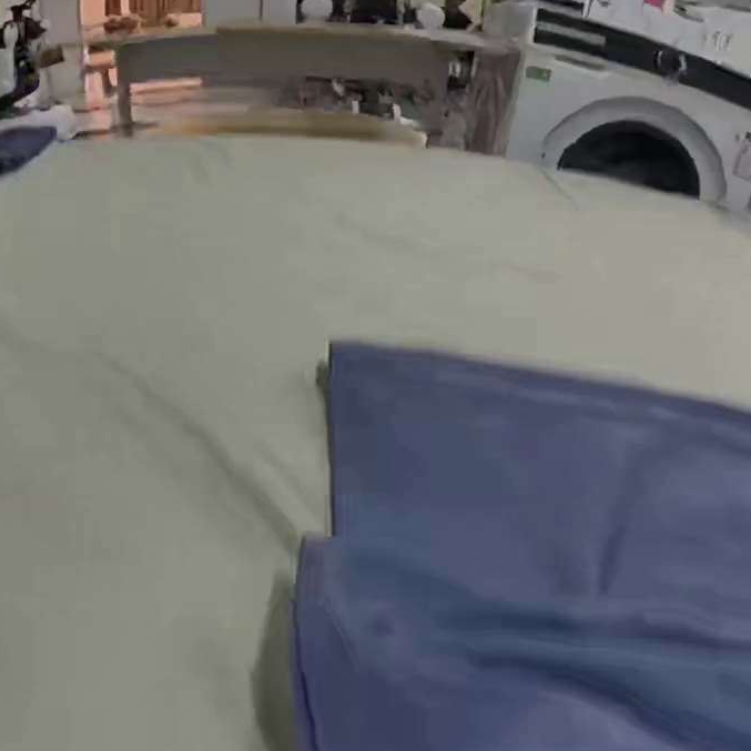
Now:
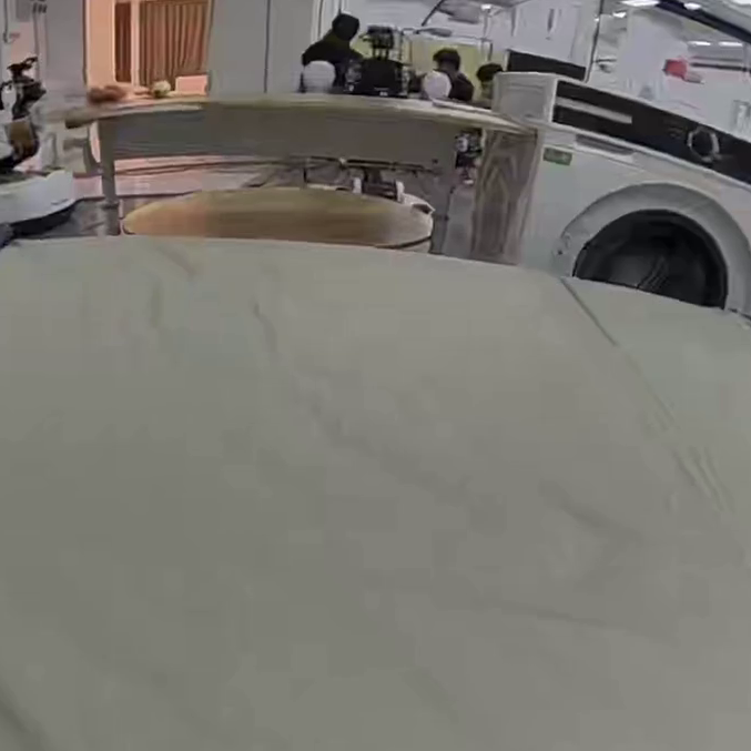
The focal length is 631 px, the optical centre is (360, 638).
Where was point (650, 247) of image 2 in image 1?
[634, 159]
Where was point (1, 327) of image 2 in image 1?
[73, 185]
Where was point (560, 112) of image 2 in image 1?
[540, 34]
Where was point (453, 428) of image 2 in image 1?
[438, 233]
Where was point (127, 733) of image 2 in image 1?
[219, 346]
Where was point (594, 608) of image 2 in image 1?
[540, 317]
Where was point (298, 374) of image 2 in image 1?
[321, 204]
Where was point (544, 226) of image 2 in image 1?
[525, 136]
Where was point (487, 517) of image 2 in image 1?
[463, 273]
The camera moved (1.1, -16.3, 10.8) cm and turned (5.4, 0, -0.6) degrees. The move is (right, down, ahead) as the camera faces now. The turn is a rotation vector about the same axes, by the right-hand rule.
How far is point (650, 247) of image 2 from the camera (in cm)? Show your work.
In image 1: (634, 159)
Lens distortion: too large to triangulate
Estimated depth ≈ 100.9 cm
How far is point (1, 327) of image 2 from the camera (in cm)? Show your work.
In image 1: (73, 185)
Lens distortion: too large to triangulate
Estimated depth ≈ 44.8 cm
